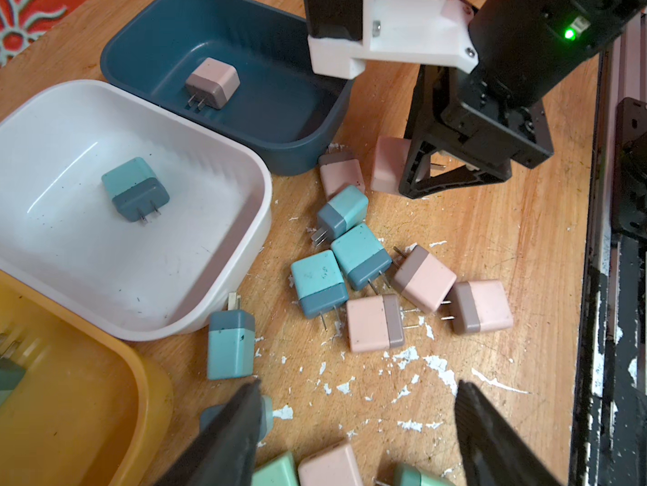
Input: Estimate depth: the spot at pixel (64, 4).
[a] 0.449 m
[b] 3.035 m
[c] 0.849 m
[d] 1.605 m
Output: [a] 0.449 m
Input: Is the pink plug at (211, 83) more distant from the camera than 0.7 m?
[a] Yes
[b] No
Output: [b] No
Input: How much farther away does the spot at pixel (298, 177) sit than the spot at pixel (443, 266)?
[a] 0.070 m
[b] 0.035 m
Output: [a] 0.070 m
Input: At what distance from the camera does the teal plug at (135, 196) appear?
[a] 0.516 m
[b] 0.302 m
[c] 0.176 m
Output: [b] 0.302 m
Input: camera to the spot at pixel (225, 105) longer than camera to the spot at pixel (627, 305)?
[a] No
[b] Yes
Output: [b] Yes
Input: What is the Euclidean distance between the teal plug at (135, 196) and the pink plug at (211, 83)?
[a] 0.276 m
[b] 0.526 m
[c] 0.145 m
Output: [c] 0.145 m
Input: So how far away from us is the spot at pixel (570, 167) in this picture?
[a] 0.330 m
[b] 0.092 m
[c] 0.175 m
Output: [a] 0.330 m
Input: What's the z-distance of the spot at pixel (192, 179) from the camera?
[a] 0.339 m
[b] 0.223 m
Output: [a] 0.339 m
